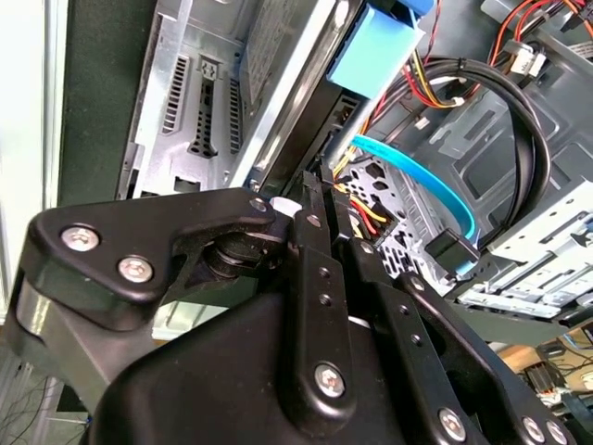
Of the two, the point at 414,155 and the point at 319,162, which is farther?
the point at 414,155

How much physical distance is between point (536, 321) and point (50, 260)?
31.2 cm

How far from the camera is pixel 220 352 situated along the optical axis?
0.07m

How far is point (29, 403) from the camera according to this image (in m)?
1.94

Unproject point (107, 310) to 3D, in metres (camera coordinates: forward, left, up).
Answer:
(0.064, 0.033, -0.016)

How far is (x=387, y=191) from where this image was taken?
0.29 m

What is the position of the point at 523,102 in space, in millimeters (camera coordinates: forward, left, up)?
(223, -140, 72)

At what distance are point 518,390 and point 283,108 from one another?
0.12 m

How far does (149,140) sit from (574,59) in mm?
256

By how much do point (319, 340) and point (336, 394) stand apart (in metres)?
0.01

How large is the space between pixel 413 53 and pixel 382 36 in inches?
4.09

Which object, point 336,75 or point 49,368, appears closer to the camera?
point 49,368

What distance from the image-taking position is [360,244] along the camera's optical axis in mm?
124

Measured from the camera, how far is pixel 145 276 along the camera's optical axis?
0.223 ft

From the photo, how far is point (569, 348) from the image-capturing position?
1073mm

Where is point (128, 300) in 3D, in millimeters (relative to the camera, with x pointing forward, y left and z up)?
(63, 29, -14)

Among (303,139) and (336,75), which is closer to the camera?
(336,75)

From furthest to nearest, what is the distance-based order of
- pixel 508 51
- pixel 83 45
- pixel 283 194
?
pixel 508 51, pixel 283 194, pixel 83 45

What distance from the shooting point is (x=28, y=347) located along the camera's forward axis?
0.236 feet

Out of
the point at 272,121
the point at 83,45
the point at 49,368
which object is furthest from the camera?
the point at 272,121

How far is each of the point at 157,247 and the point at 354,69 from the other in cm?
9.0

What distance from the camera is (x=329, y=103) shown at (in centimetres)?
13.8

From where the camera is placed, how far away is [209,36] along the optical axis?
0.836 feet
